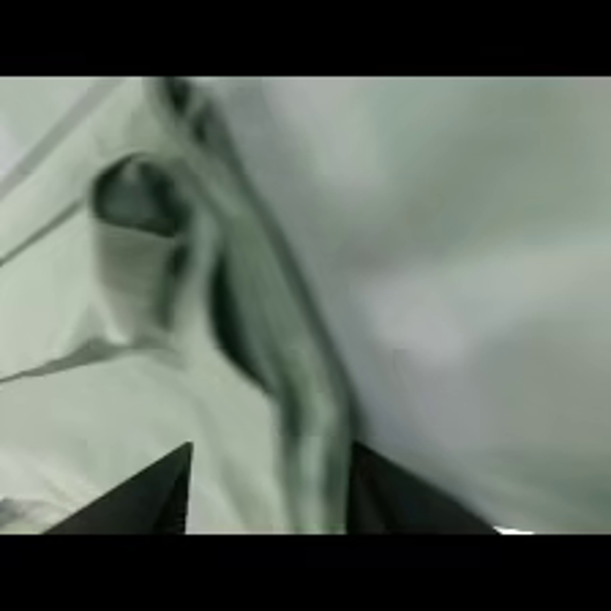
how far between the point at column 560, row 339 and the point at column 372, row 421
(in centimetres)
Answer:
My estimate is 6.5cm.
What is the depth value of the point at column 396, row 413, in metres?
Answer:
0.181m.
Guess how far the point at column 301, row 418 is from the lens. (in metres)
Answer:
Roughly 0.195m.
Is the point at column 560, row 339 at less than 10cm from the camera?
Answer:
no
